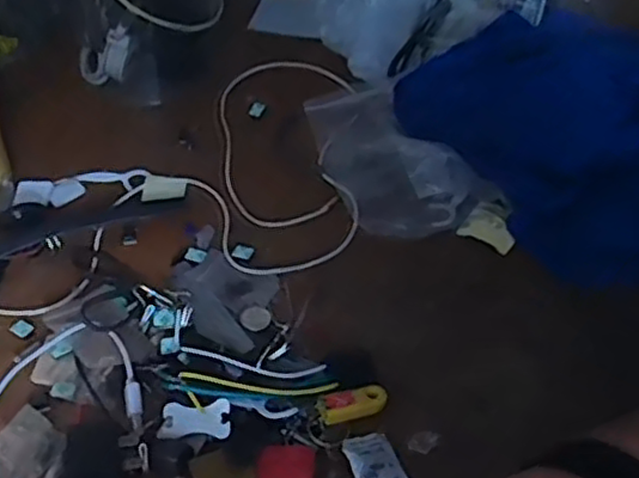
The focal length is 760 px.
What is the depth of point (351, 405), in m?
0.425
